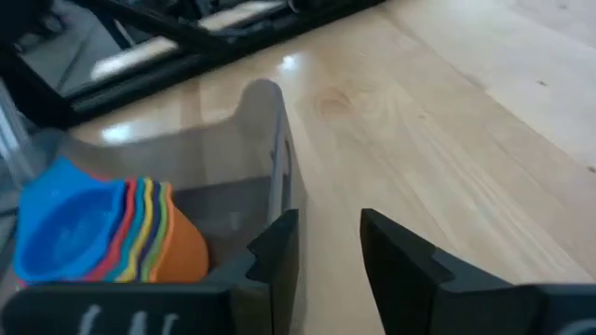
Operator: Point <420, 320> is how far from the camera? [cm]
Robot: Somewhere near 6.3 cm.
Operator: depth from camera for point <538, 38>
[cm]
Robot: The camera is 25.2 cm from point <538, 38>.
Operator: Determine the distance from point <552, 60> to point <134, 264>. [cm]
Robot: 31.9 cm or so.
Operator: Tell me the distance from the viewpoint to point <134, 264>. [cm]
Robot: About 14.5 cm.
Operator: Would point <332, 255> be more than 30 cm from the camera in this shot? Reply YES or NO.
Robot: NO
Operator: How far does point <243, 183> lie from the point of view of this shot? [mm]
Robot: Around 237 mm.
